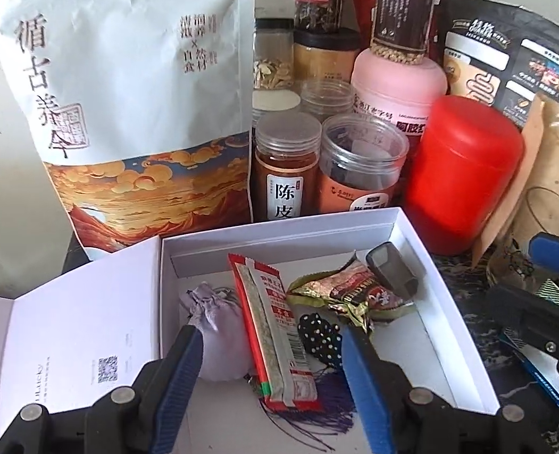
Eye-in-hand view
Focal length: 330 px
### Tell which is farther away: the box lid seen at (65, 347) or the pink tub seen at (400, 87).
The pink tub

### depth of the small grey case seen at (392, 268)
Around 26 centimeters

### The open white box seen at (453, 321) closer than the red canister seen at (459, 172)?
Yes

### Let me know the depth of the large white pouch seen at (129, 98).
Around 20 centimeters

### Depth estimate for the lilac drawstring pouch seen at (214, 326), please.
Around 22 centimeters

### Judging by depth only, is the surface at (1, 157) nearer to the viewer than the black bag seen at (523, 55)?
No

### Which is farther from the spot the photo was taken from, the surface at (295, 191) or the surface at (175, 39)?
The surface at (295, 191)

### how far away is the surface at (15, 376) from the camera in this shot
Around 21 centimeters

